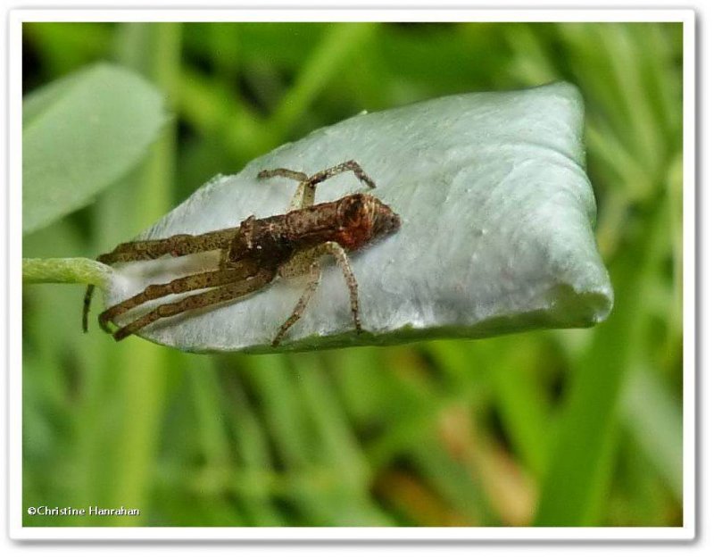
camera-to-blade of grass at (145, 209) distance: 77 millimetres
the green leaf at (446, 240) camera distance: 49 millimetres
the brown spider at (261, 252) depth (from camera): 57 millimetres
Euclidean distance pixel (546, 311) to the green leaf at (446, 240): 5 millimetres
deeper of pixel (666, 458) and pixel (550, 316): Pixel (666, 458)
